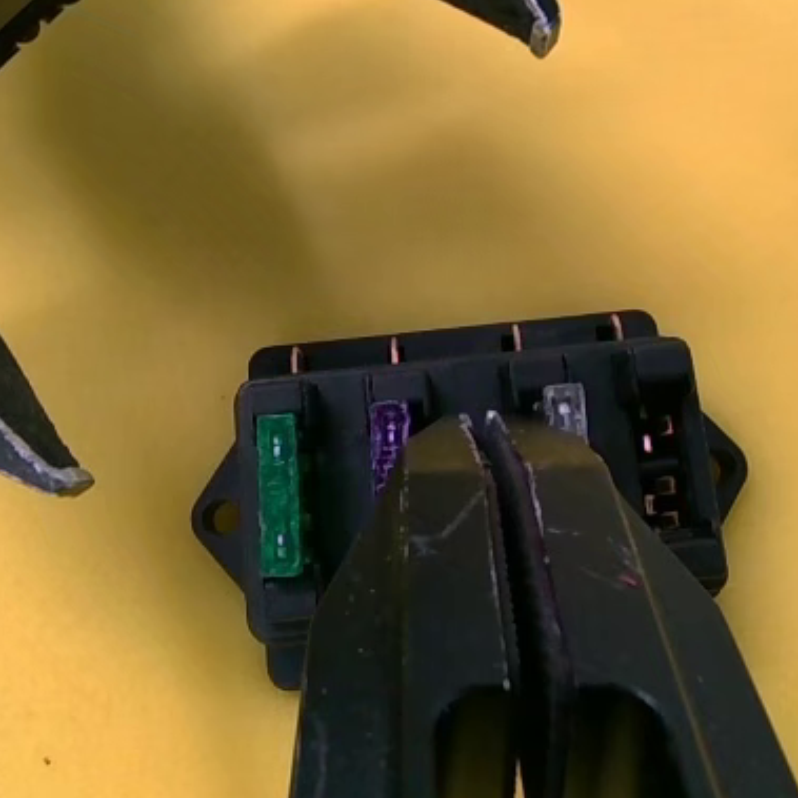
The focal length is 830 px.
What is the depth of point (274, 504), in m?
0.111
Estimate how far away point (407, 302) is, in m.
0.134
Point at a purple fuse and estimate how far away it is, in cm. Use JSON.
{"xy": [388, 411], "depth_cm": 11.6}
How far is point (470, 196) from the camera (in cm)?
14.0
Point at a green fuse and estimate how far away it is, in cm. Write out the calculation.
Position in the image: (278, 462)
Endpoints: (280, 415), (283, 575)
Size in pixels = √((283 − 280)² + (575 − 415)²) = 160 px
True size ≈ 2.1 cm
Distance from the camera = focal length × true size ÷ size in pixels = 830 × 2.1 ÷ 160 = 10.9 cm
